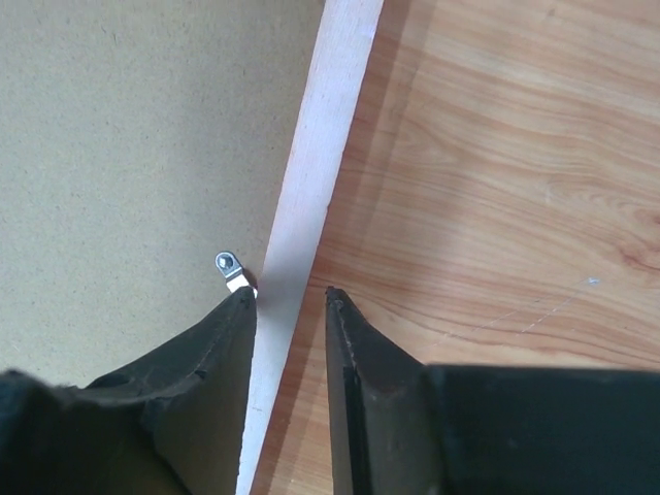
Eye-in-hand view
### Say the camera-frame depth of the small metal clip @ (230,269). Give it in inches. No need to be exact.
6 in

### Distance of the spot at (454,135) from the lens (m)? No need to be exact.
0.15 m

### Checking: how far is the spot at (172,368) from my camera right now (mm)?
78 mm

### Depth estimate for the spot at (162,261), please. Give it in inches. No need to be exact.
6 in

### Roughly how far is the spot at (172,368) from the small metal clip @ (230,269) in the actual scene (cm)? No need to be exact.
8 cm

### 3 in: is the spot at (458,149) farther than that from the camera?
yes

